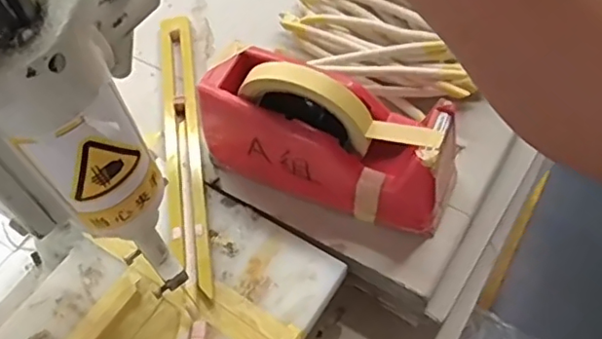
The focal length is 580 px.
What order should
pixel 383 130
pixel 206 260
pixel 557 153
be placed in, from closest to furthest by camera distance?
pixel 557 153, pixel 383 130, pixel 206 260

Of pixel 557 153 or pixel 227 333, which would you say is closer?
pixel 557 153

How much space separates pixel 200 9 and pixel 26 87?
1.368ft

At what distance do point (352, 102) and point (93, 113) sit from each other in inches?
7.77

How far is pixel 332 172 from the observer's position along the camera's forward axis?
17.10 inches

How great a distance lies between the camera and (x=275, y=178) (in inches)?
18.43

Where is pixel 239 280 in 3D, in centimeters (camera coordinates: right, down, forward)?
(-4.8, 8.6, 45.0)

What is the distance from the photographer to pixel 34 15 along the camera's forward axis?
224 millimetres

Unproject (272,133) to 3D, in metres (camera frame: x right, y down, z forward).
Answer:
(-0.022, -0.027, 0.432)

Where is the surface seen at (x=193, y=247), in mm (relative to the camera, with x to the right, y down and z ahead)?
(-85, 62, 456)

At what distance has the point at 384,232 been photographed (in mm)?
460

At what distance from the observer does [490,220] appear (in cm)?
49.9

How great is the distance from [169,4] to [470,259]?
1.357 ft

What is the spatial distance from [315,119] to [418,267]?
0.458 feet

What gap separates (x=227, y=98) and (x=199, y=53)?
0.172m

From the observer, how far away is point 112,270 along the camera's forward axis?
18.21 inches

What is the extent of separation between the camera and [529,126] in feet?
0.920

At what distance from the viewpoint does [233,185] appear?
49.3cm

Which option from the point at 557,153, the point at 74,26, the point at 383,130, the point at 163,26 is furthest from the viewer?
the point at 163,26

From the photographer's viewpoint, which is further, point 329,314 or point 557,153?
point 329,314

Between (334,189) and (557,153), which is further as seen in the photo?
(334,189)

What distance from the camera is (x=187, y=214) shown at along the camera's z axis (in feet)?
1.548

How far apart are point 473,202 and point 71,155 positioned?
12.79 inches
